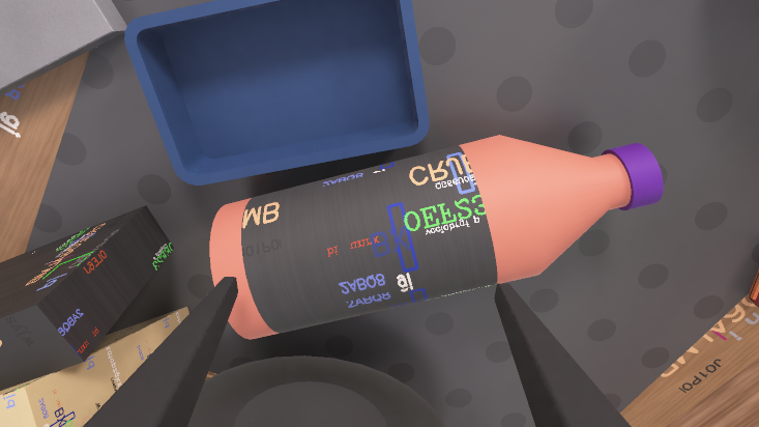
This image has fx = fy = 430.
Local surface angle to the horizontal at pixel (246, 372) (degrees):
30
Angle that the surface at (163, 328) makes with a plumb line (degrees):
0
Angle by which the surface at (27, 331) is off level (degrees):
0
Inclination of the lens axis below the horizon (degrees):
63
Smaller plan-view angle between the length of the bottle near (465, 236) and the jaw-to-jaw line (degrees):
16
